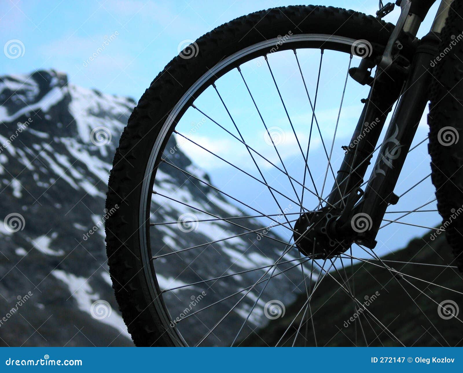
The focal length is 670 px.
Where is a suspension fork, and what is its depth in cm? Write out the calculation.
Pixel: (394, 147)
Opposite edges: (357, 242), (435, 34)
Apparent size = √((435 - 357)² + (242 - 34)²) = 222 px
Actual size ≈ 31.3 cm
Depth = focal length × actual size / apparent size = 670 × 31.3 / 222 = 94.5 cm
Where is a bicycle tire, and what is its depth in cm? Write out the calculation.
Pixel: (152, 126)
Opposite edges: (110, 274), (286, 8)
Apparent size = √((286 - 110)² + (274 - 8)²) = 319 px
Actual size ≈ 45.5 cm
Depth = focal length × actual size / apparent size = 670 × 45.5 / 319 = 95.6 cm
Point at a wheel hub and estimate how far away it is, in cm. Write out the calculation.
Pixel: (319, 234)
Opposite edges: (301, 214), (337, 255)
Apparent size = √((337 - 301)² + (255 - 214)²) = 55 px
Actual size ≈ 8.3 cm
Depth = focal length × actual size / apparent size = 670 × 8.3 / 55 = 101.1 cm
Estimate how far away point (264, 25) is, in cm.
102.0
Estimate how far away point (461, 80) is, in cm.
87.2
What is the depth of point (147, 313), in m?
0.944
